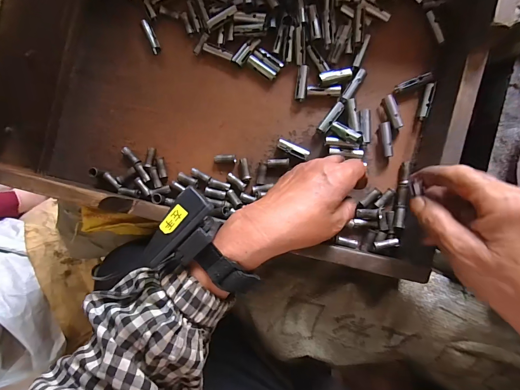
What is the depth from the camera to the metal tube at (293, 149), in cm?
34.5
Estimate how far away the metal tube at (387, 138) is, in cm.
33.4
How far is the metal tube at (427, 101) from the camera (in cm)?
33.2
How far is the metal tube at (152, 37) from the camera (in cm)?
36.1
